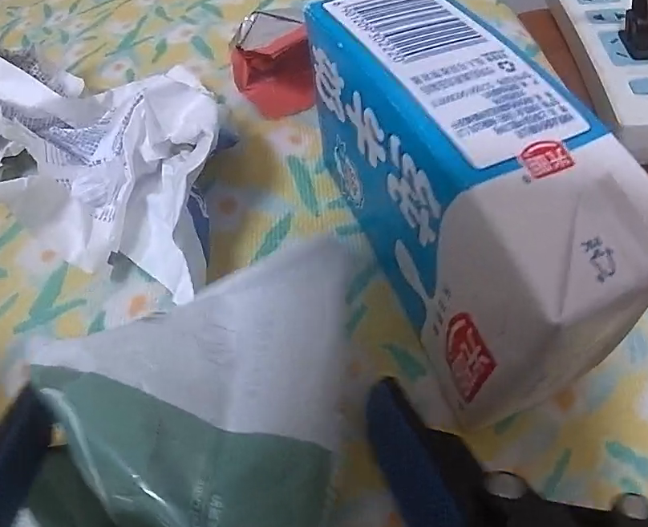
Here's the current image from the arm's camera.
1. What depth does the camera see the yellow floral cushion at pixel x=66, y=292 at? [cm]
14.8 cm
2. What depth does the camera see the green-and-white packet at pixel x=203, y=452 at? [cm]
8.6 cm
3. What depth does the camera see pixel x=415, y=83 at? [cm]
9.8 cm
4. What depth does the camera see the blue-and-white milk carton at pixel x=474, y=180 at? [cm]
8.4 cm
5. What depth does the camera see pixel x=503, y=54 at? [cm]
10.3 cm
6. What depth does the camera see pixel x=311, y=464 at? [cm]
9.4 cm
